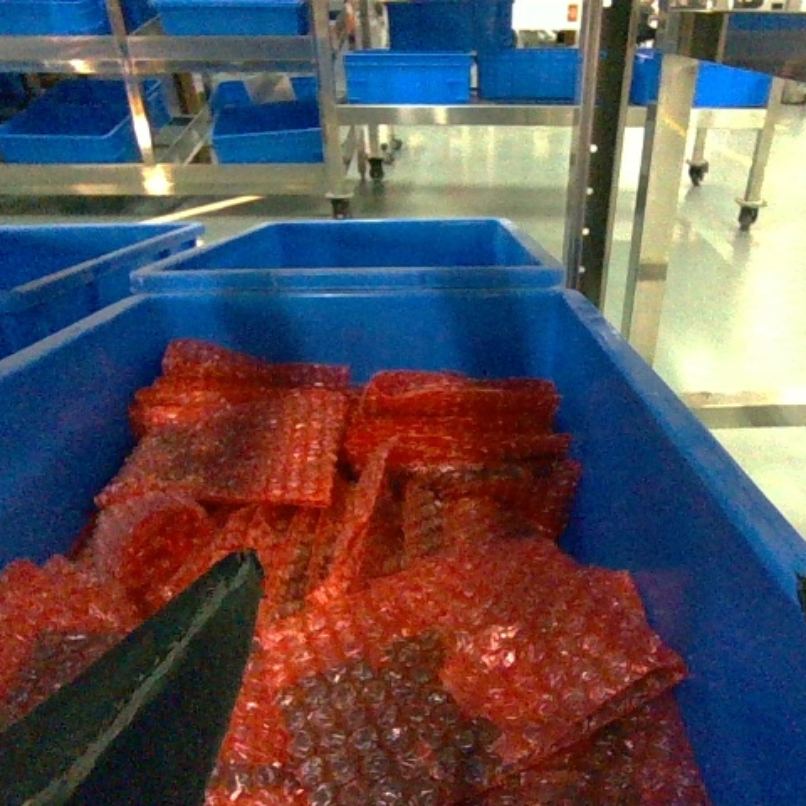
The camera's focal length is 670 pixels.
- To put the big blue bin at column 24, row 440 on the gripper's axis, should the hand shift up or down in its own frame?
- Down
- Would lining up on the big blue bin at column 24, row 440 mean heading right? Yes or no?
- No
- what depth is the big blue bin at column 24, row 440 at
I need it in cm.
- Approximately 35.3 centimeters
